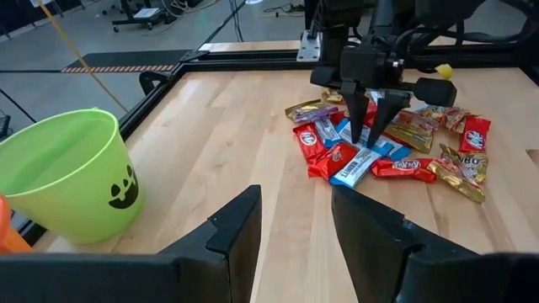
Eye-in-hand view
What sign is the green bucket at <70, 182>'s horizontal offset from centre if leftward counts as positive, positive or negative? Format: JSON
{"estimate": "positive"}

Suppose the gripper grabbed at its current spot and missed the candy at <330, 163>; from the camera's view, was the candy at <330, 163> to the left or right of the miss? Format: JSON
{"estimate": "right"}

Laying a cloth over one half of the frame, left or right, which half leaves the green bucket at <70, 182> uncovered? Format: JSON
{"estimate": "right"}

